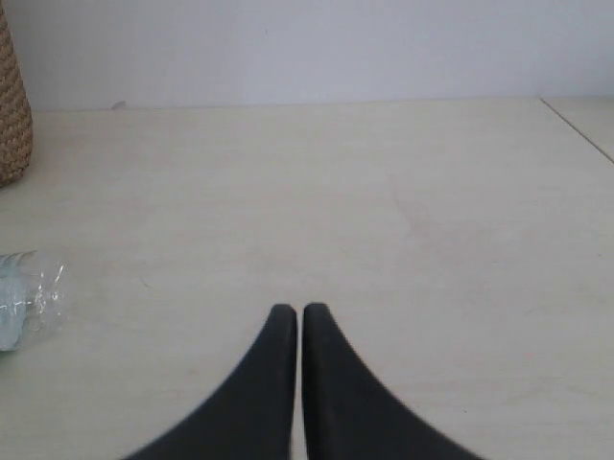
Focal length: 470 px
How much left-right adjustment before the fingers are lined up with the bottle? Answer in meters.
left by 0.217
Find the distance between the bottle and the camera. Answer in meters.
0.384
